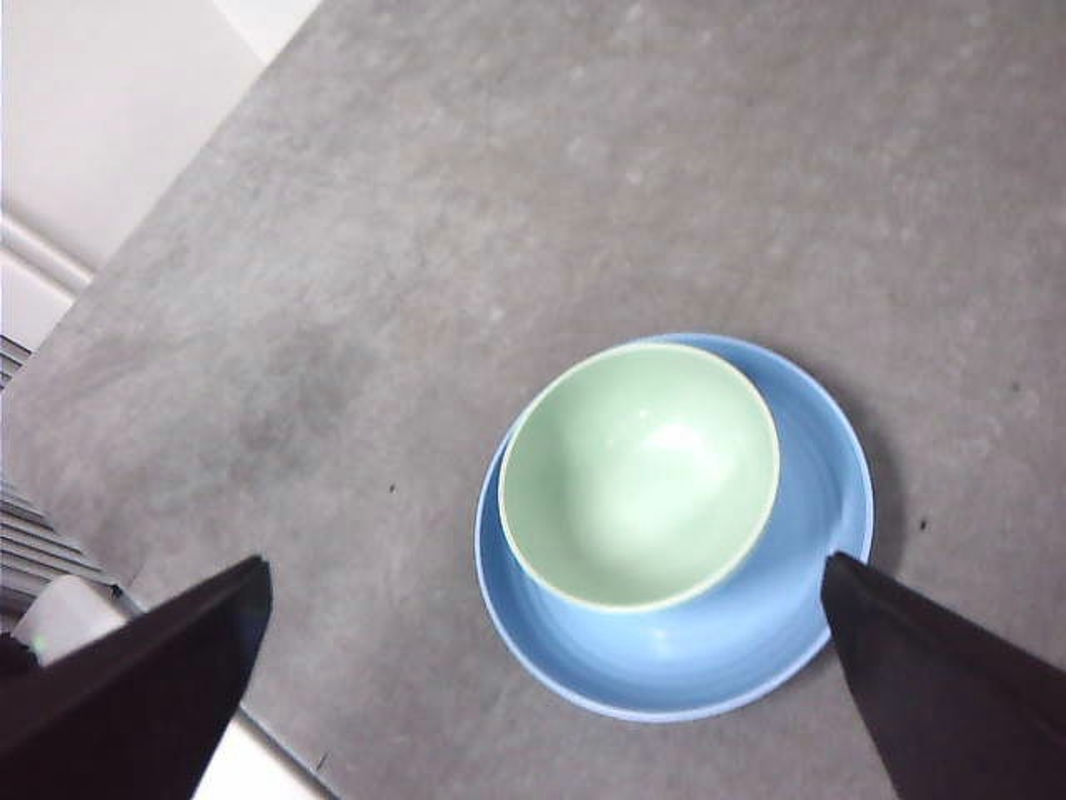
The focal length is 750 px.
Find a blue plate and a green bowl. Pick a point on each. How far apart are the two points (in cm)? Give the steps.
Blue plate: at (693, 659), depth ≈ 34.8 cm
Green bowl: at (642, 462), depth ≈ 40.7 cm
Difference across the image ≈ 8.7 cm
Depth difference = 40.7 - 34.8 = 5.9 cm
Straight-line distance = √(difference across the image² + depth difference²) = √(8.7² + 5.9²) = 10.5 cm
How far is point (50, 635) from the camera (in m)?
0.539
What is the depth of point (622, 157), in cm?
52.8
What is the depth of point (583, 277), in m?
0.491
